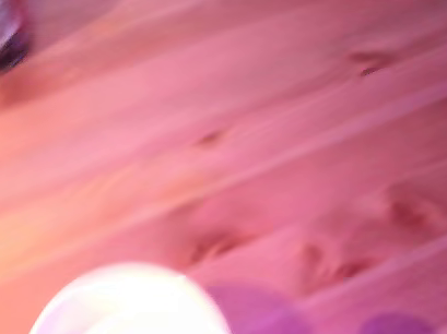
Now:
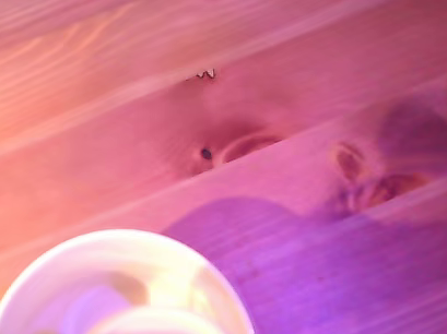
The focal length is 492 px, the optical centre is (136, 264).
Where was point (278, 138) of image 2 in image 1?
[253, 239]
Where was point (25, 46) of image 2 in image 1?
[63, 192]
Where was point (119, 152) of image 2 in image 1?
[130, 256]
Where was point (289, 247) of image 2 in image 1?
[271, 318]
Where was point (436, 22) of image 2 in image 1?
[369, 153]
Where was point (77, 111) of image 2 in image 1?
[98, 231]
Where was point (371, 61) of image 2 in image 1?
[320, 183]
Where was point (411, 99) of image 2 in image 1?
[357, 206]
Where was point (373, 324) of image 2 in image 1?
out of view
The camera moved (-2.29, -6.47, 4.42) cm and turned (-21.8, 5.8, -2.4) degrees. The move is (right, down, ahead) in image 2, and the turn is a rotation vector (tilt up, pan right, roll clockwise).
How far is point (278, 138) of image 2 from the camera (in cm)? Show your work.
In image 1: (253, 239)
Lens distortion: small
Corrected for the turn = (253, 239) rotated by (21.8, -5.8, 2.4) degrees = (215, 45)
Disparity in y = 45 - 138 = -93 px
Pixels from centre = 45 - 264 = -219 px
Depth = (focal length * move down - pixels from centre * move ahead) / disparity = (492 * (-6.47) - (-219) * 4.42) / (-93) = (-3183.24 - (-967.98)) / (-93) = -2215.26 / (-93) = 23.8 cm
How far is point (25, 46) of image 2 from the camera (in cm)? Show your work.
In image 1: (63, 192)
Lens distortion: small
Corrected for the turn = (63, 192) rotated by (21.8, -5.8, 2.4) degrees = (4, -31)
Disparity in y = -31 - 46 = -77 px
Pixels from centre = -31 - 264 = -295 px
Depth = (focal length * move down - pixels from centre * move ahead) / disparity = (492 * (-6.47) - (-295) * 4.42) / (-77) = (-3183.24 - (-1303.9)) / (-77) = -1879.34 / (-77) = 24.4 cm
